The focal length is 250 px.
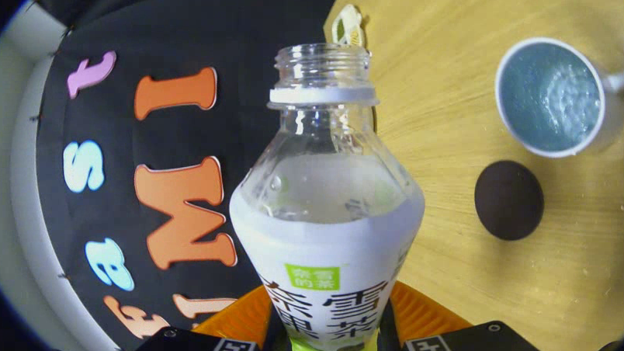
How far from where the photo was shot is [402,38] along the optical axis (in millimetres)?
362

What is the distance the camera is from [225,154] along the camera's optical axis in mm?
717

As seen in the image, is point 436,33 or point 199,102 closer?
point 436,33

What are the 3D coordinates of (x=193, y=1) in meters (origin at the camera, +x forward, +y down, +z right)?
(0.729, -0.830, -0.521)

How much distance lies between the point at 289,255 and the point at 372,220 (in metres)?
0.025

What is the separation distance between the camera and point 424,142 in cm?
36.5

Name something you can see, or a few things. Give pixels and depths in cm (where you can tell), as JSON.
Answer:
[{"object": "clear bottle", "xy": [325, 216]}, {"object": "black booth wall", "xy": [178, 37], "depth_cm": 71.9}, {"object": "dark round coaster", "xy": [510, 200], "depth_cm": 21.5}, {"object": "white cup", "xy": [554, 97]}]

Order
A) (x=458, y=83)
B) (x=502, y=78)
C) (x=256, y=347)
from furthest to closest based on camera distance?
(x=458, y=83) > (x=502, y=78) > (x=256, y=347)

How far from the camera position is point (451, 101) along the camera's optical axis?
0.293 meters

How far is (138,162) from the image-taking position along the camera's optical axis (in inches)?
26.81

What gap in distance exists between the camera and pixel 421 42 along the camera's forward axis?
31.9cm

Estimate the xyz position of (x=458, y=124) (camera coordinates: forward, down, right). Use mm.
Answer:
(291, -77, 192)

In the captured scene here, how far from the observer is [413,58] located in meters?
0.350

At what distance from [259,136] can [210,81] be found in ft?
0.914

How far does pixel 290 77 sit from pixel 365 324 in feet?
0.369

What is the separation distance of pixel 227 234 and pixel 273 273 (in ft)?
2.252

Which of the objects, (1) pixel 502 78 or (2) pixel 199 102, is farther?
(2) pixel 199 102

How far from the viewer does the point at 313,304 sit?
0.077 m
